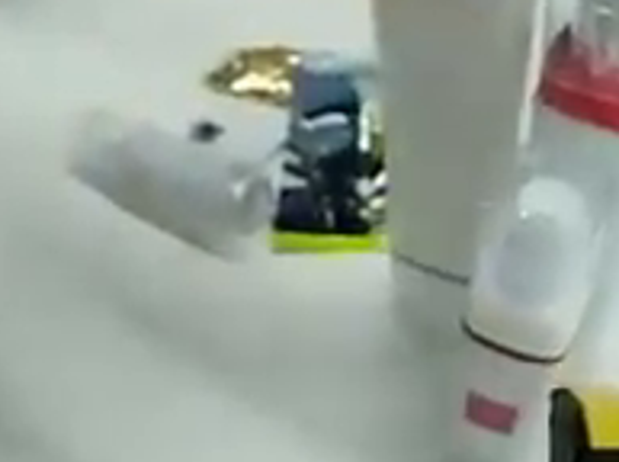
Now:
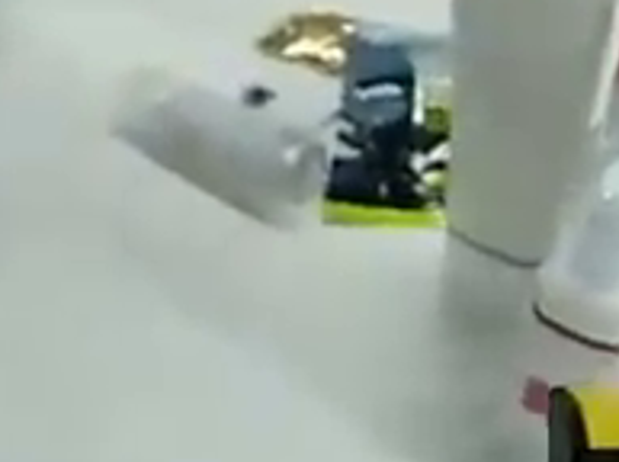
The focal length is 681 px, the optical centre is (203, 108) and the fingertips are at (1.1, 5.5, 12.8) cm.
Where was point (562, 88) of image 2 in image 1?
[487, 109]
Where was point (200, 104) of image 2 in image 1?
[151, 142]
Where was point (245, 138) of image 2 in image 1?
[194, 173]
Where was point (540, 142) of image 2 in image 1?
[468, 163]
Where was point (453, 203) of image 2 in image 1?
[393, 227]
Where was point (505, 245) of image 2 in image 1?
[446, 264]
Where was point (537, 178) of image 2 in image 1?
[468, 198]
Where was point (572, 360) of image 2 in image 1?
[506, 374]
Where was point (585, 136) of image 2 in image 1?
[511, 154]
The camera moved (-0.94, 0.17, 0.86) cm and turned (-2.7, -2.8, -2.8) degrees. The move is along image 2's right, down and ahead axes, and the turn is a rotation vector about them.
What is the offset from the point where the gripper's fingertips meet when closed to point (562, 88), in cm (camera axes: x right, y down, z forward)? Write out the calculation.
Match in image 1: (487, 109)
Lens distortion: too large to triangulate
Estimated depth ≈ 17.3 cm
Right of the camera ≈ 10.1 cm
Down from the camera ≈ -0.6 cm
Offset = (right, down, depth) - fingertips = (10.1, -0.6, 17.3) - (1.1, 5.5, 12.8) = (9.0, -6.1, 4.5) cm
Between the fingers? no
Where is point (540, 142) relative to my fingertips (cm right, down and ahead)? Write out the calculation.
Match in image 1: (468, 163)
Lens distortion: too large to triangulate
Estimated depth ≈ 18.5 cm
Right of the camera ≈ 10.0 cm
Down from the camera ≈ 1.0 cm
Offset = (right, down, depth) - fingertips = (10.0, 1.0, 18.5) - (1.1, 5.5, 12.8) = (8.9, -4.5, 5.7) cm
Between the fingers? no
